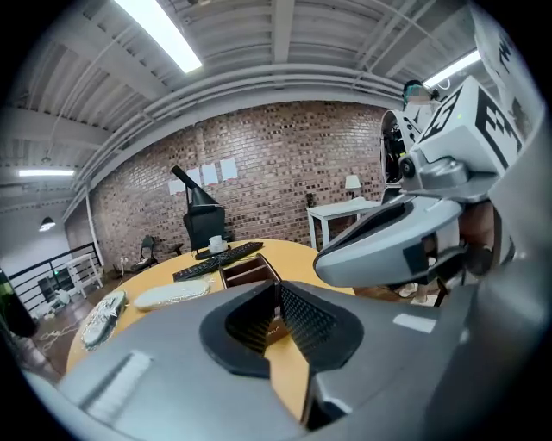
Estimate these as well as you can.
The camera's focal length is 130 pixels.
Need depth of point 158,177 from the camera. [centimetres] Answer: 167.6 cm
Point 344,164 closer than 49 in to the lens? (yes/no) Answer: no
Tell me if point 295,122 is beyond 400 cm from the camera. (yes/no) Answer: no
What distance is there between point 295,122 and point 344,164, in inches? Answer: 37.9 in
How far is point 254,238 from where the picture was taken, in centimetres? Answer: 188.3 cm
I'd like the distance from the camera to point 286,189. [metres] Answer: 1.784 m
